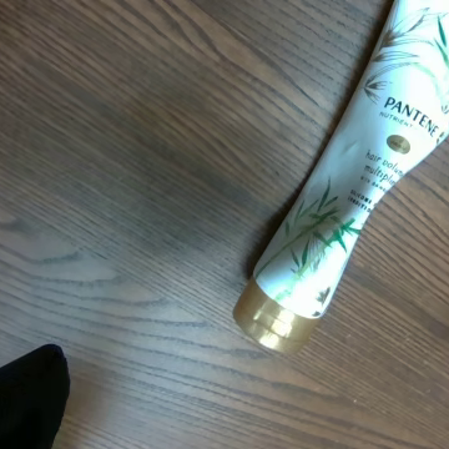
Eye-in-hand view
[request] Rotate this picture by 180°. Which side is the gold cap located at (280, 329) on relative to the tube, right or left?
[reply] Right.
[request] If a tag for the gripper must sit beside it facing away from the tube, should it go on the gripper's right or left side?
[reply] Left.
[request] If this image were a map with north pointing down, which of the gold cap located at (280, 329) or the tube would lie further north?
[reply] The gold cap.
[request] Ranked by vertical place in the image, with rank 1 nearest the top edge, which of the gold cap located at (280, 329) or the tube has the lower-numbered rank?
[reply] The tube.
